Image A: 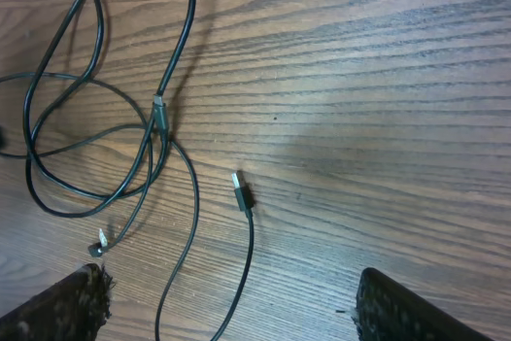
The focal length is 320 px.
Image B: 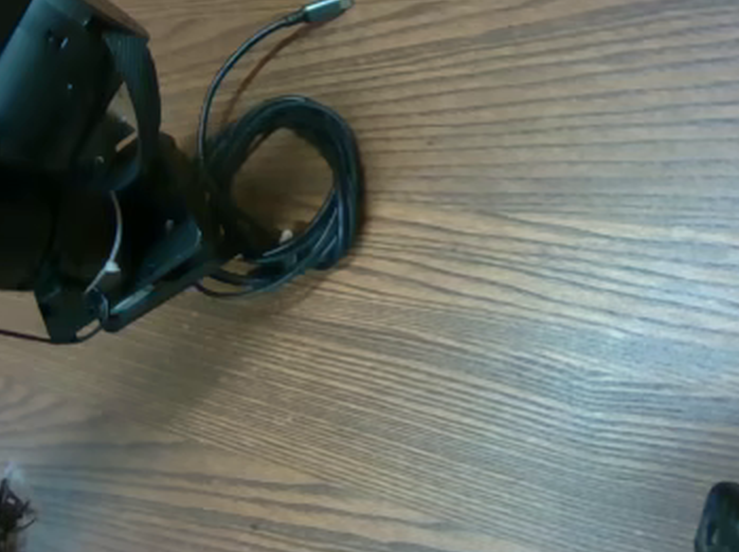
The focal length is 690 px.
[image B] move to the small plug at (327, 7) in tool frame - Left by 2.7 cm / up by 3.9 cm / forward by 38.0 cm
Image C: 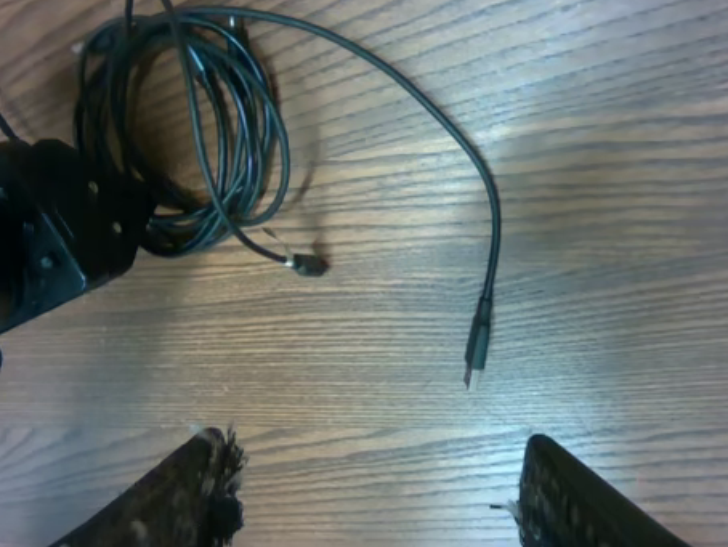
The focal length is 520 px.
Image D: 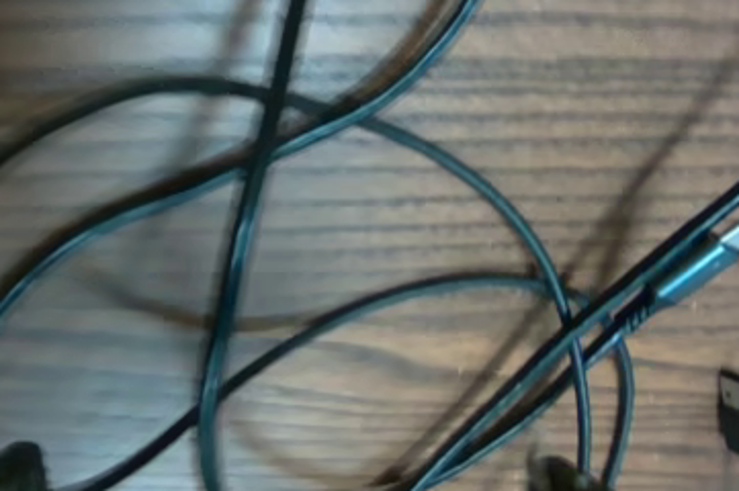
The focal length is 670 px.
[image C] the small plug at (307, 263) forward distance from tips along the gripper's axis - 19.7 cm
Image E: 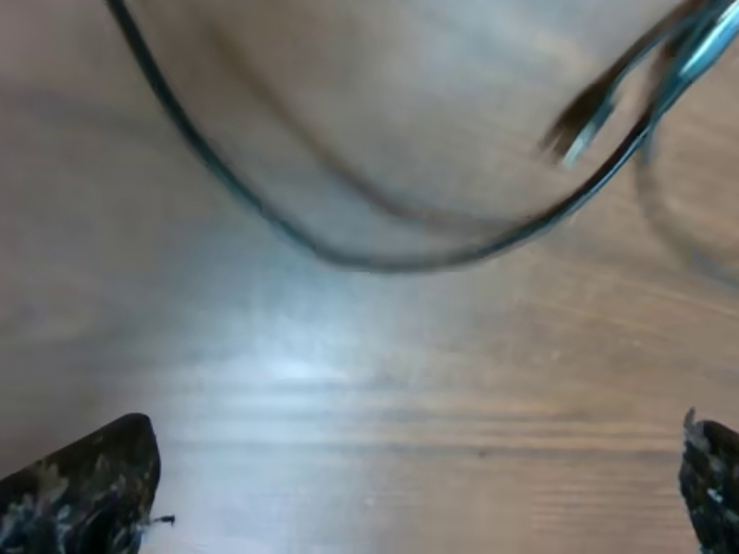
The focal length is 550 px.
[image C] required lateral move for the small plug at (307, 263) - Left
